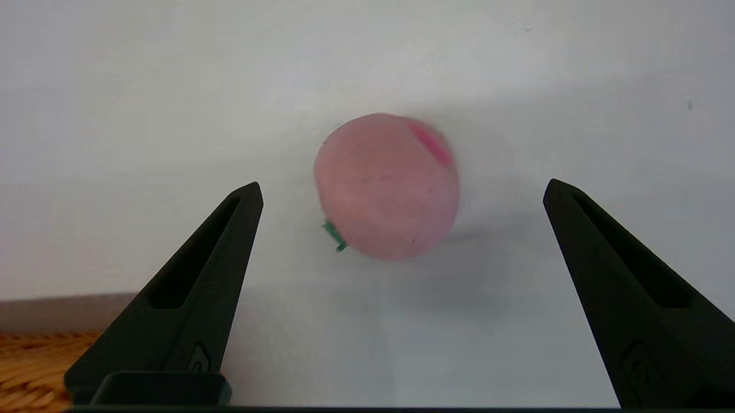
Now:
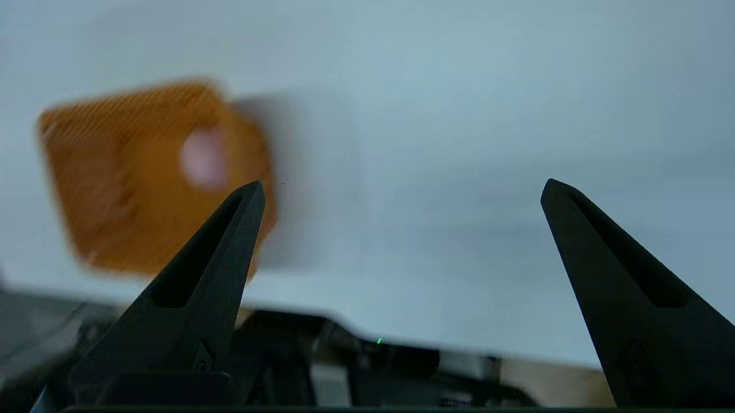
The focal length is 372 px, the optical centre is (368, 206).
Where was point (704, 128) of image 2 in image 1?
out of view
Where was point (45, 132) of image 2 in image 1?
out of view
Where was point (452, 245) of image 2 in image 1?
out of view
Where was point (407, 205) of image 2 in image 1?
out of view
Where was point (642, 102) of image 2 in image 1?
out of view
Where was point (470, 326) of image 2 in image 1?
out of view
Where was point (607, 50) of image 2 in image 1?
out of view
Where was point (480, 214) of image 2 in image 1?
out of view
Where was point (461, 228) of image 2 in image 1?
out of view
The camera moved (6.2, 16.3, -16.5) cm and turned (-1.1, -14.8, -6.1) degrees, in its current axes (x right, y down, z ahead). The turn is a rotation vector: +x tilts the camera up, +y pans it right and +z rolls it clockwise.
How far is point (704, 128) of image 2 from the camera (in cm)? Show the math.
Same point in image 1: out of view, so can't triangulate
Depth by eye ~ 26.9 cm
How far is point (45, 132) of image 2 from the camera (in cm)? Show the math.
Same point in image 1: out of view, so can't triangulate
Depth by eye ~ 40.2 cm
